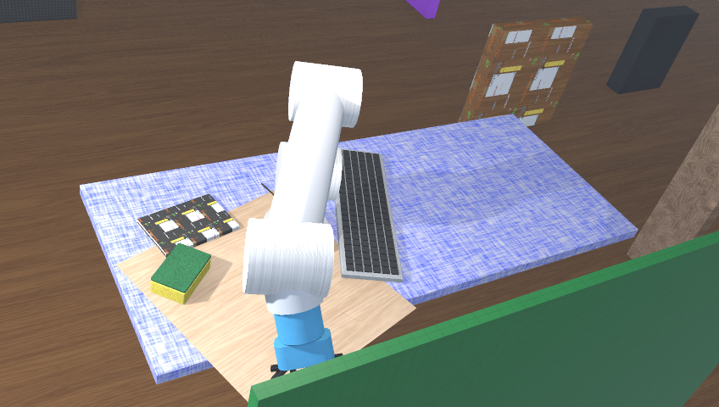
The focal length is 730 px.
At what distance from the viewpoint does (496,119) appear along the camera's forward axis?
2106mm

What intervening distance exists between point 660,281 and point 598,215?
0.710 m

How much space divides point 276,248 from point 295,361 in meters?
0.181

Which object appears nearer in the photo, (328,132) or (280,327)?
(280,327)

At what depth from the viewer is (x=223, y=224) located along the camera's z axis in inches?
60.24

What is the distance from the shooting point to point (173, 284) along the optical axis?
1.341 m

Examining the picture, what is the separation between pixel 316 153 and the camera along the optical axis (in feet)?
3.797

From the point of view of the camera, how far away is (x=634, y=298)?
1144 mm

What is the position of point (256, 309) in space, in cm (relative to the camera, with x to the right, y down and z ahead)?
(-19.6, 20.3, 138.6)

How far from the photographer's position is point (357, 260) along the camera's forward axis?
1.520 metres

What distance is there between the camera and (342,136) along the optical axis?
2.964 m

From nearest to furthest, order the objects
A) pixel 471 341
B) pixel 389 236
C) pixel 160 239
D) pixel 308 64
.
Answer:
1. pixel 471 341
2. pixel 308 64
3. pixel 160 239
4. pixel 389 236

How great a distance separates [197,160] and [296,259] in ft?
5.722

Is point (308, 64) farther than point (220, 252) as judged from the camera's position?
No

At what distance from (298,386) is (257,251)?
0.247 meters

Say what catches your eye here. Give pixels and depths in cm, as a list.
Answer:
- sponge (181, 273): 136.5 cm
- keyboard (365, 220): 162.6 cm
- book (187, 224): 150.8 cm

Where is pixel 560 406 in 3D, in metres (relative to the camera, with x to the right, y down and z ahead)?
(0.367, 0.370, 1.325)

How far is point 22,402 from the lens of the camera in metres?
1.805
